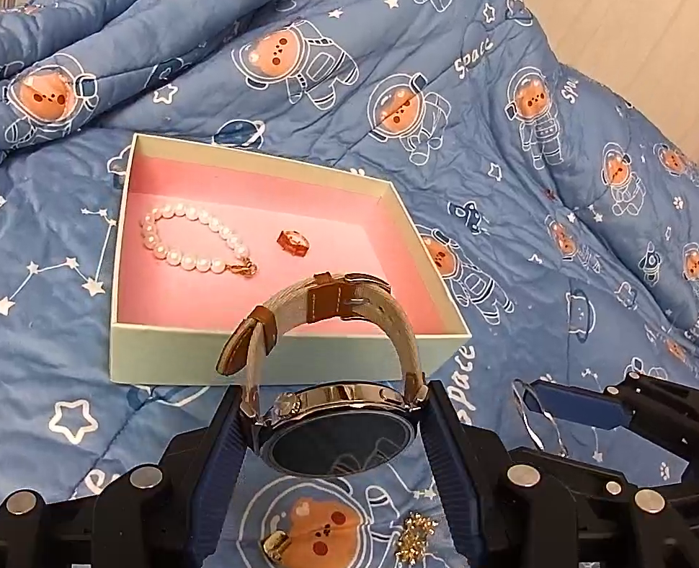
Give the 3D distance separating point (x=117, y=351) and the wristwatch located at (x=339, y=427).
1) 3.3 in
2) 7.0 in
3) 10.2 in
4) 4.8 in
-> 4
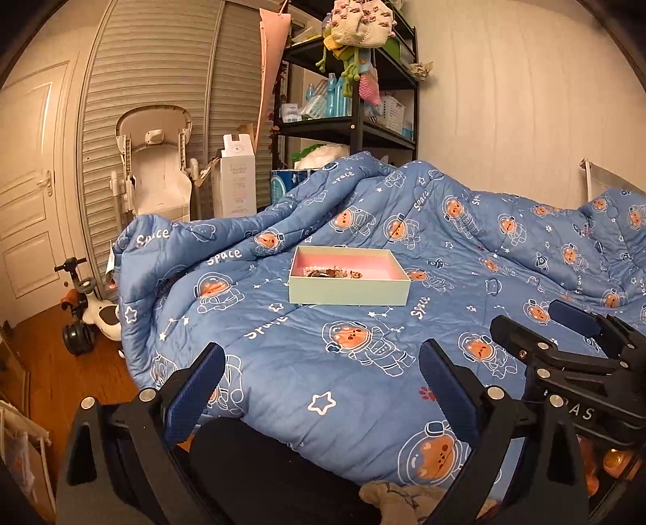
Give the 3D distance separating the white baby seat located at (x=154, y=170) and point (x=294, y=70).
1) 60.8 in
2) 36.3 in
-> 1
